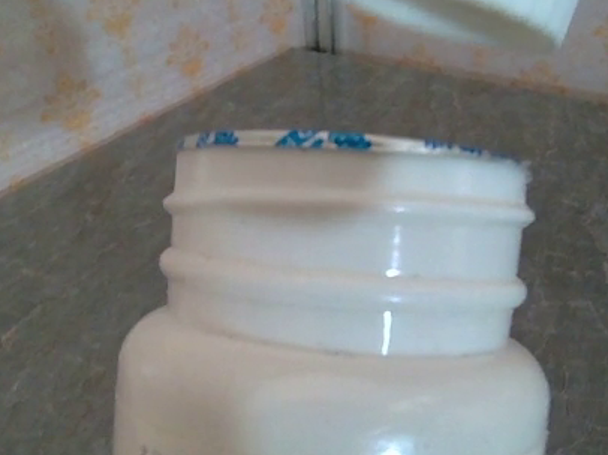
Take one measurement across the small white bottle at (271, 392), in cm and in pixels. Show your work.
Physical span ≈ 4.3 cm
Edge pixels: (117, 388), (548, 401)
Span in pixels = sqrt((548 - 117)^2 + (401 - 388)^2) = 431 px
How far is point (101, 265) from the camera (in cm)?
38.6
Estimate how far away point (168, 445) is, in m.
0.05
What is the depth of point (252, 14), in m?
0.64
